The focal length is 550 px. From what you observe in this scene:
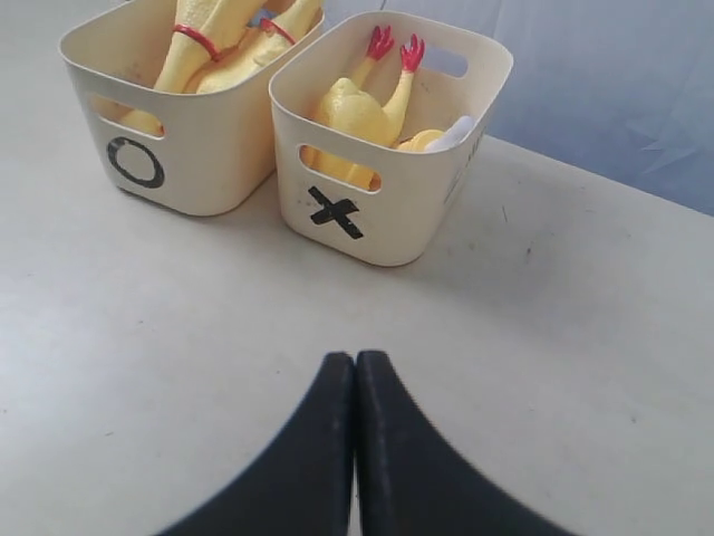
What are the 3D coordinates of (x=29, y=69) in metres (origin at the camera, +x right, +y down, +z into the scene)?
(-0.425, -0.228, 0.723)

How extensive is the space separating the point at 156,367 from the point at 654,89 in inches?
26.22

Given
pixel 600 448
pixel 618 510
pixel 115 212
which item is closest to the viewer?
pixel 618 510

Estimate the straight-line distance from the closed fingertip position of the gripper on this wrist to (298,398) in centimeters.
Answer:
31.7

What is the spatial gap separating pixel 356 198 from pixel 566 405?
238mm

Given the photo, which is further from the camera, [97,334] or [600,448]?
[97,334]

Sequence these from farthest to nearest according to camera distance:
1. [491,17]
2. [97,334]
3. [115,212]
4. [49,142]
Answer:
[491,17]
[49,142]
[115,212]
[97,334]

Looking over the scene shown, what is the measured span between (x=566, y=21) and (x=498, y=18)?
9.1 centimetres

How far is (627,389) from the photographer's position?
0.458 m

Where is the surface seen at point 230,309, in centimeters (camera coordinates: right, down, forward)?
(-10.8, 5.6, 47.6)

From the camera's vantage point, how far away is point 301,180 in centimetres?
48.5

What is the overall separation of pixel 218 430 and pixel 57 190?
32.3 cm

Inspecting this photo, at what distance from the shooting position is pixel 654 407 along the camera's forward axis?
1.471ft

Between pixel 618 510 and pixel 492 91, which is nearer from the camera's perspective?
pixel 618 510

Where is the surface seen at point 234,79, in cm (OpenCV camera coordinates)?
(-11.7, -16.0, 53.6)

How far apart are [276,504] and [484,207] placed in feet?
1.874

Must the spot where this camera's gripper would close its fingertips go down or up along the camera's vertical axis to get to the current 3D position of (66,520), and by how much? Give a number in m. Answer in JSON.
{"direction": "down", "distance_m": 0.142}

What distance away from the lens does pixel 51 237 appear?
51.7 centimetres

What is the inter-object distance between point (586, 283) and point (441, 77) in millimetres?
276

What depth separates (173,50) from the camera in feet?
1.771

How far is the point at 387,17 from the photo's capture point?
0.609 metres

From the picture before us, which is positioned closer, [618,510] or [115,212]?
[618,510]

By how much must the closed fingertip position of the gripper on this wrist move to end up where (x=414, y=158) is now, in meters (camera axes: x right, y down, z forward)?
(0.045, -0.098, 0.297)

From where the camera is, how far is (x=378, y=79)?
0.642 metres

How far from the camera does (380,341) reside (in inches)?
18.40

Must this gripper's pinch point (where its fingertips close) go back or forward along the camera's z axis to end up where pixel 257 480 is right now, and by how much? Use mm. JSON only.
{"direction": "back", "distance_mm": 49}

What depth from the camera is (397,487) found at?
68 millimetres
